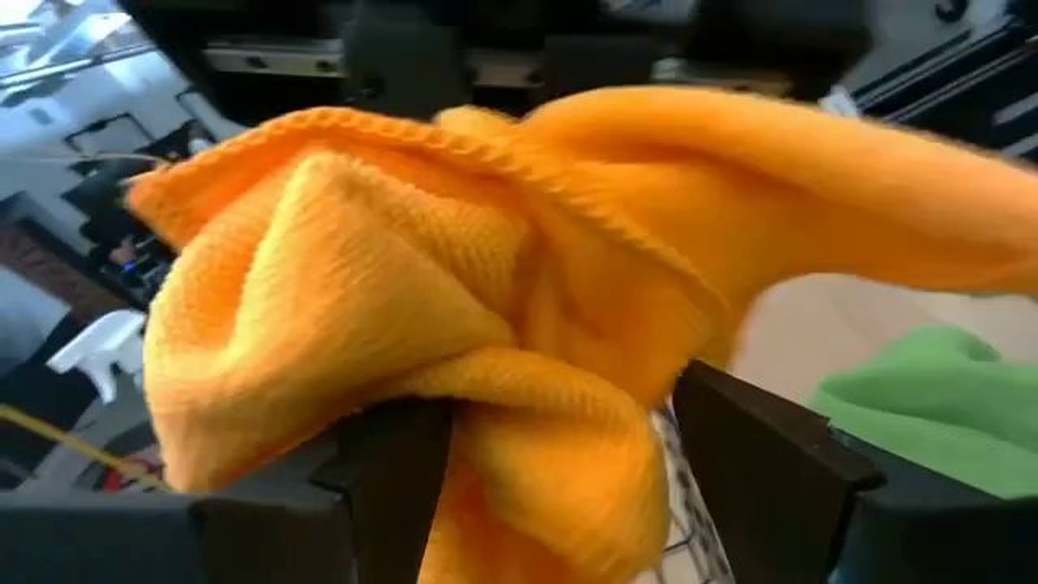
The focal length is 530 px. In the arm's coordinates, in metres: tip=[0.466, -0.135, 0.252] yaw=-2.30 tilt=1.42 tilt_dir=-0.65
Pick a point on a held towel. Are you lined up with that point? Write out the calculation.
Held towel: at (485, 325)
Where the gripper would land, going straight down: (571, 388)
Error right in the image: about -0.002 m
Error up in the image: about -0.011 m, after correcting for the viewing angle (in raw pixels, the point is above the landing spot)
Image right, in the arm's axes = (cos(yaw), sin(yaw)) = (cos(-2.30), sin(-2.30)) = (-0.666, -0.746)
Image up, in the arm's axes = (-sin(yaw), cos(yaw)) = (0.746, -0.666)
Move = error right * image right + error up * image up = -0.002 * (-0.666, -0.746) + (-0.011) * (0.746, -0.666) = (-0.007, 0.009) m
New position = tip + move = (0.466, -0.135) + (-0.007, 0.009) = (0.459, -0.126) m
Distance to move = sqrt((-0.007)^2 + 0.009^2) = 0.011 m
Lined up (within 0.02 m)? 0.011 < 0.02, so yes
